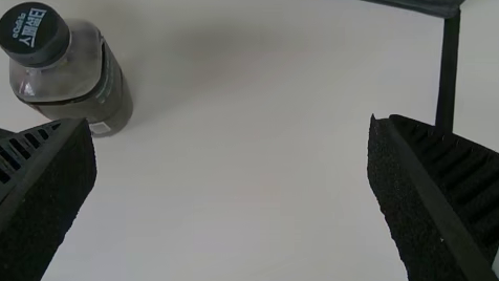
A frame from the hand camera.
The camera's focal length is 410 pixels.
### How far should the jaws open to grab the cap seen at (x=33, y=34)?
It's about 1.6 in across.

